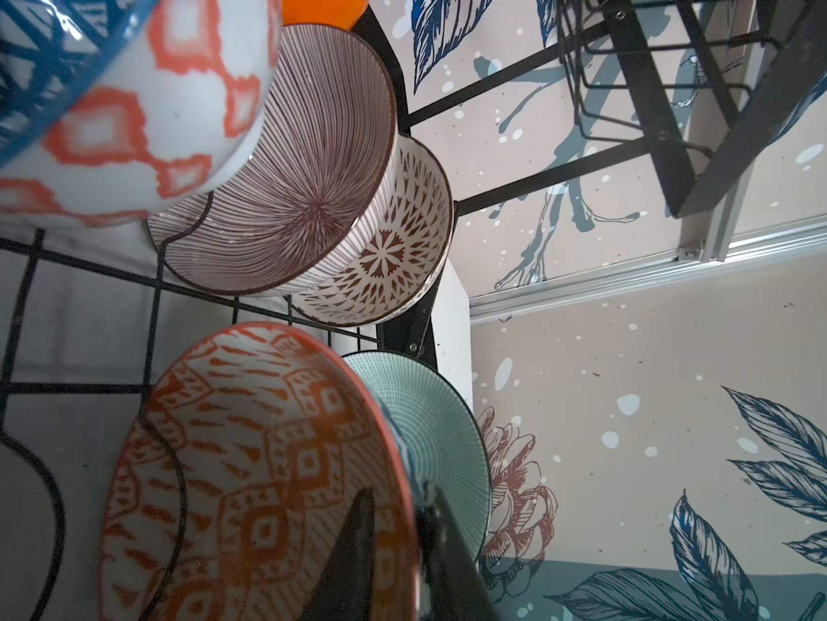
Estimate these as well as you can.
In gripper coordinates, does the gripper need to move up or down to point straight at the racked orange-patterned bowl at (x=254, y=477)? down
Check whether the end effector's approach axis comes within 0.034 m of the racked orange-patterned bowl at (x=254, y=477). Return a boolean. false
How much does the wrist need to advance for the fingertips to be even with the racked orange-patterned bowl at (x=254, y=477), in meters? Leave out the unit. 0.030
